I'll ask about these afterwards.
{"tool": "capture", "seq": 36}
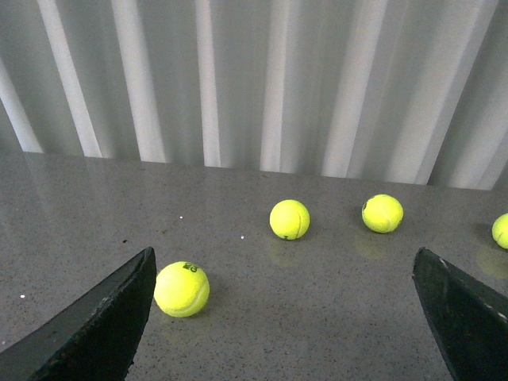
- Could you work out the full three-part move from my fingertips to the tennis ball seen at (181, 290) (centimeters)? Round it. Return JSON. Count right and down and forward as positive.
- {"right_cm": -9, "down_cm": 21, "forward_cm": 18}
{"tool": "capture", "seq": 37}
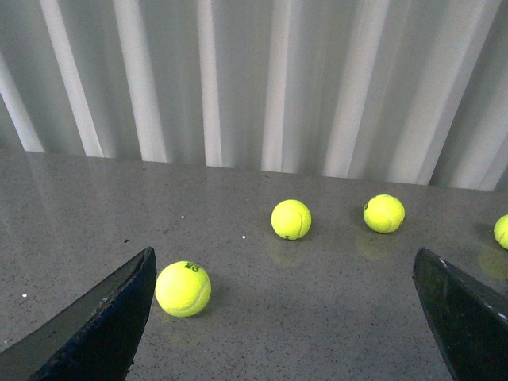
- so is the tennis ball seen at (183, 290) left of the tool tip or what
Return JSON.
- {"value": true}
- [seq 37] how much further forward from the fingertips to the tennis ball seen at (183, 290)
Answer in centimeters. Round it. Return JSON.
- {"value_cm": 19}
